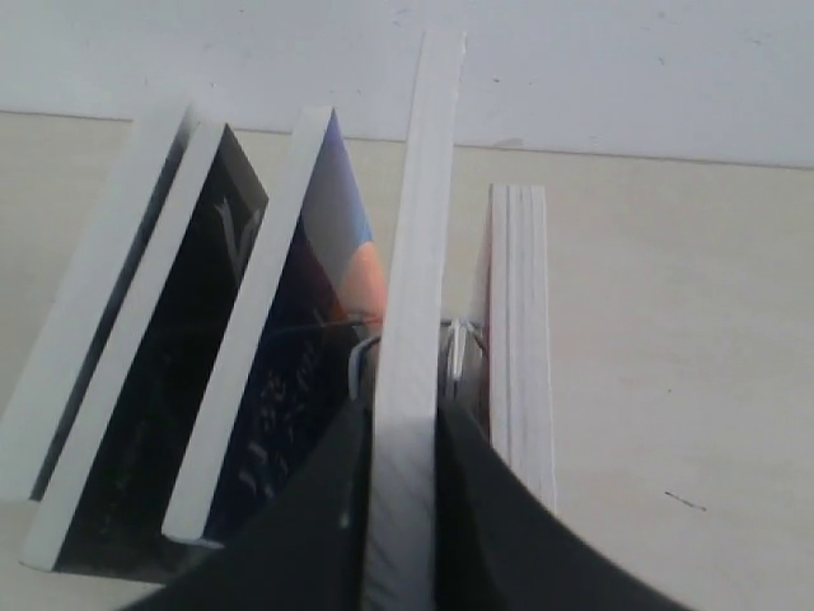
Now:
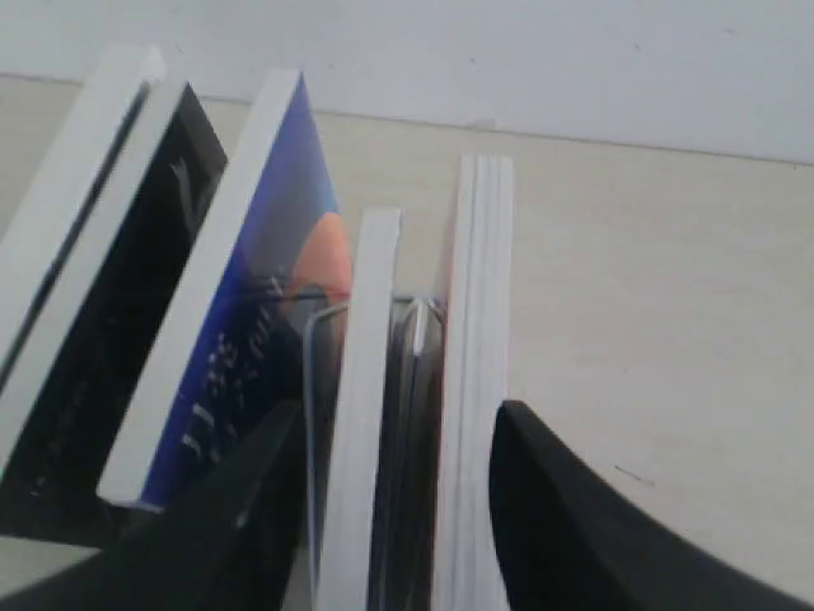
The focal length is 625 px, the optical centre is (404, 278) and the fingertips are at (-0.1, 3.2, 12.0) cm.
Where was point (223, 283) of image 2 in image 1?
[270, 318]
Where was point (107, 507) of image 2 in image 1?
[168, 545]
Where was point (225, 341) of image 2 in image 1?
[274, 375]
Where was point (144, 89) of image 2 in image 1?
[184, 132]
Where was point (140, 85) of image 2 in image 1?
[180, 128]
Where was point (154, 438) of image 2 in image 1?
[214, 474]
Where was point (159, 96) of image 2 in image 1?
[200, 138]
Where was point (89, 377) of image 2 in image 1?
[148, 416]
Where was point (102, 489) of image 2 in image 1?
[166, 526]
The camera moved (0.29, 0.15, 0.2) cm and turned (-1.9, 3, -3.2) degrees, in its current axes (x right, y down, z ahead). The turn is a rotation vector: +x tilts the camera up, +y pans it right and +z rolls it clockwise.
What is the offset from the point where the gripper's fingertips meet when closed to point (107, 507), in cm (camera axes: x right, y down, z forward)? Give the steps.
In image 1: (168, 545)
Lens distortion: small
With the camera's turn undone = (168, 545) rotated by (1.9, -3, 3.2) degrees = (119, 512)
Disparity in x = 119 - 107 = 12 px
Pixels from centre = 119 - 404 = -285 px
Depth = (focal length * move right - pixels from centre * move ahead) / disparity = (625 * 0.29 - (-285) * 0.2) / 12 = (181.25 - (-57)) / 12 = 238.25 / 12 = 19.9 cm
Right of the camera ~ -9.3 cm
Down from the camera ~ 7.1 cm
From the fingertips = (right, down, depth) - fingertips = (-9.3, 7.1, 19.9) - (-0.1, 3.2, 12.0) = (-9.2, 3.9, 7.9) cm
Between the fingers? no
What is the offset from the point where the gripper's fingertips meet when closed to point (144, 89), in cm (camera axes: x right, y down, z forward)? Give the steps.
In image 1: (184, 132)
Lens distortion: small, but the parallax is too slight for a reliable depth
Estimated depth ~ 21.1 cm
Right of the camera = (x - centre x) * depth / focal length = (144 - 404) * 21.1 / 625 = -8.8 cm
Down from the camera = (y - centre y) * depth / focal length = (89 - 278) * 21.1 / 625 = -6.4 cm
From the fingertips = (right, down, depth) - fingertips = (-8.8, -6.4, 21.1) - (-0.1, 3.2, 12.0) = (-8.7, -9.6, 9.1) cm
Between the fingers? no
